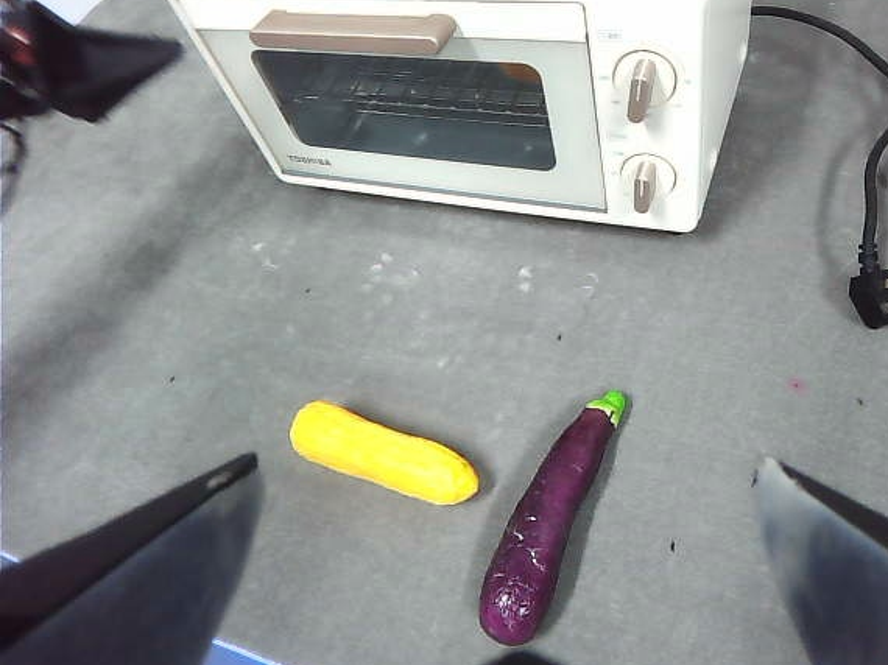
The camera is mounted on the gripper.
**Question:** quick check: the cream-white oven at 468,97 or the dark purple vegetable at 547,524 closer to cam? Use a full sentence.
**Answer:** Of the cream-white oven at 468,97 and the dark purple vegetable at 547,524, the shallower in depth is the dark purple vegetable.

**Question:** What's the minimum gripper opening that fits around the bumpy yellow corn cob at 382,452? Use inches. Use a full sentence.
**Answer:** Edge to edge, the bumpy yellow corn cob at 382,452 spans 1.4 inches.

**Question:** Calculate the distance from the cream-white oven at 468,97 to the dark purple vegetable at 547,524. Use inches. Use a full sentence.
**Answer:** Measured point to point, the cream-white oven at 468,97 and the dark purple vegetable at 547,524 are 10.9 inches apart.

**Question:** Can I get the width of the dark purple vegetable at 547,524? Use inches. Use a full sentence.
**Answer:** From the image, the width of the dark purple vegetable at 547,524 is estimated at 1.3 inches.

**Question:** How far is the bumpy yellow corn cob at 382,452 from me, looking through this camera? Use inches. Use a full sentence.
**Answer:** The bumpy yellow corn cob at 382,452 has a depth from the camera of 17.0 inches.

